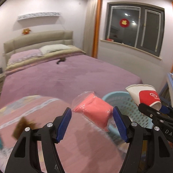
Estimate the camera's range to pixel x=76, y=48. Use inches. 67.3
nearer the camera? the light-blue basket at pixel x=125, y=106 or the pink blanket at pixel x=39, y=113 pink blanket
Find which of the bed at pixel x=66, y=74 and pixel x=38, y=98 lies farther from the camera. bed at pixel x=66, y=74
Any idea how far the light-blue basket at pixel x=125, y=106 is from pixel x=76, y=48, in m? 1.672
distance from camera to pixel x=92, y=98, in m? 0.133
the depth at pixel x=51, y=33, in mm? 1583
